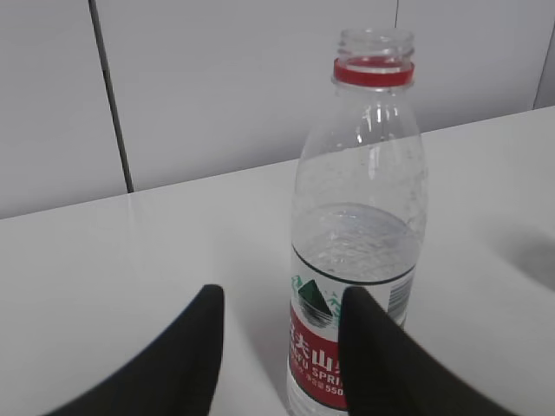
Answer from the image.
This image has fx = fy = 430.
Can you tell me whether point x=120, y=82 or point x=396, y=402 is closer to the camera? Point x=396, y=402 sits closer.
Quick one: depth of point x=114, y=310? That's 0.335 m.
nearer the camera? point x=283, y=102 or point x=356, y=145 The closer one is point x=356, y=145.
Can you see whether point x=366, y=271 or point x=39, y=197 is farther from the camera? Point x=39, y=197 is further away.
